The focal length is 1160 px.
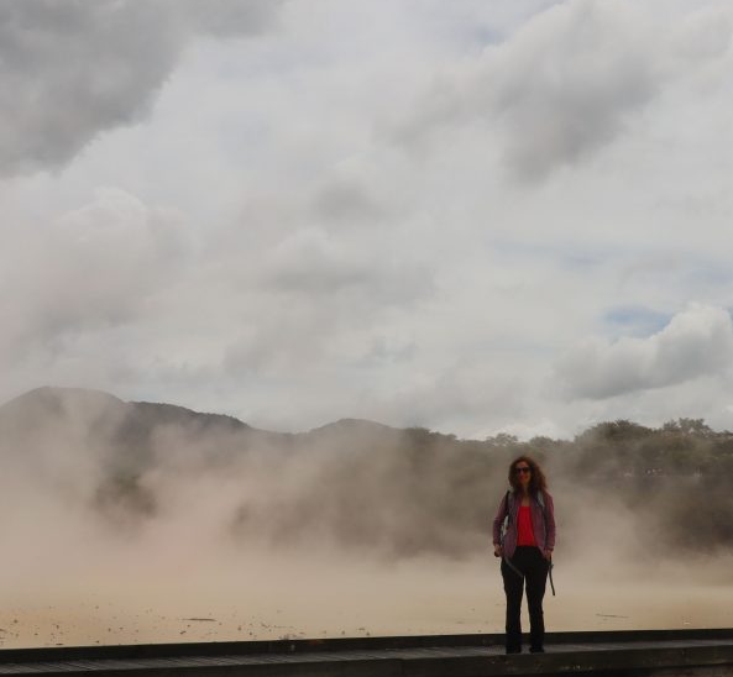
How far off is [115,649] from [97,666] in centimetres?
41

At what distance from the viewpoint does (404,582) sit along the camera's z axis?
78.3ft

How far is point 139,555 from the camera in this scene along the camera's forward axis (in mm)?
24535

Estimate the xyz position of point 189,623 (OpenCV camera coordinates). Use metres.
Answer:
(-2.15, 3.47, 13.87)

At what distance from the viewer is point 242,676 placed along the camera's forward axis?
6937 millimetres

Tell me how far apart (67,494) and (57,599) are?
30.7 feet

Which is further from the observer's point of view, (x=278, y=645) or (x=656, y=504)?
(x=656, y=504)

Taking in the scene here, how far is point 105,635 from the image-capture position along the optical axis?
12092mm

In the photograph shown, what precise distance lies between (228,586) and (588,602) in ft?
20.9

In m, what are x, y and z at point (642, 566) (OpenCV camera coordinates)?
(7.12, 5.93, 30.28)

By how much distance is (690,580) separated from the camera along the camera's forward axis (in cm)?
2846

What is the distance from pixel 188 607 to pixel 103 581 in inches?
221

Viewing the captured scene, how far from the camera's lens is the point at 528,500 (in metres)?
8.38

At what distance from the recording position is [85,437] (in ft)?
94.0

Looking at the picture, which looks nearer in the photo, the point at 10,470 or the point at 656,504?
the point at 10,470

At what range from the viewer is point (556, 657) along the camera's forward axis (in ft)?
27.6

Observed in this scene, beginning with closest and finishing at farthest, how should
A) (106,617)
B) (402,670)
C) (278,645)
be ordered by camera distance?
(402,670)
(278,645)
(106,617)

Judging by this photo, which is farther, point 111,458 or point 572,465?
point 572,465

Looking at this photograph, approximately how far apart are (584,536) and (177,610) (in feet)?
57.5

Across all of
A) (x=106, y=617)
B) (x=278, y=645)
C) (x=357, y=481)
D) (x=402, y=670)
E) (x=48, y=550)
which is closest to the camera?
(x=402, y=670)

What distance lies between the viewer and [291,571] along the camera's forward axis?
24.7m

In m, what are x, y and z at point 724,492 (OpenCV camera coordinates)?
(10.11, 4.38, 33.29)

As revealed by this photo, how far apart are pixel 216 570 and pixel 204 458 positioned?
209 inches
